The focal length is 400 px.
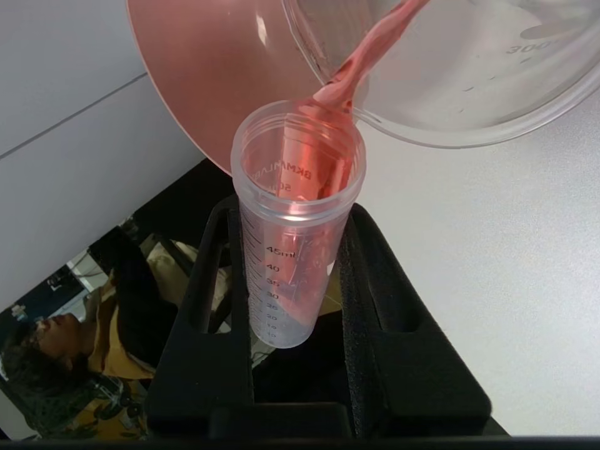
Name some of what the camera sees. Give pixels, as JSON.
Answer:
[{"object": "red stream", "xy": [370, 54]}, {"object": "container", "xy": [492, 81]}]

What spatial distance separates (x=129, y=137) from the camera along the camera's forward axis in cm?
46.3

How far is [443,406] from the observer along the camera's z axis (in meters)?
0.07

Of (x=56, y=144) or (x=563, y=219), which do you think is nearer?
(x=563, y=219)

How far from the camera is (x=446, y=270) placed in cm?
30.7

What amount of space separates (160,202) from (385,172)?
80.1cm

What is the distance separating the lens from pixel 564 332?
271mm

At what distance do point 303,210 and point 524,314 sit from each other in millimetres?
242

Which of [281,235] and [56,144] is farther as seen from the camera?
[56,144]

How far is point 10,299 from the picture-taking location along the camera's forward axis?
1.773 feet

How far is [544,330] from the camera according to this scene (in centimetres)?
28.1

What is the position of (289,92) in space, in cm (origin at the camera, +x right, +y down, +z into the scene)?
(-0.7, -8.8, 26.8)

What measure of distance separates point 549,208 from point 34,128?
377 millimetres

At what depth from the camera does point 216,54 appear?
26.1cm

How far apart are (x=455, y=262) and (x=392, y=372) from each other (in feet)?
0.79

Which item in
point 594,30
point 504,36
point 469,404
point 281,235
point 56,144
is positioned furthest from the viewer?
point 56,144

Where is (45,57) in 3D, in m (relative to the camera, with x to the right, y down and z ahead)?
(-0.188, -0.124, 0.277)

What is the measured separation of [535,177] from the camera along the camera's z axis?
0.22 metres
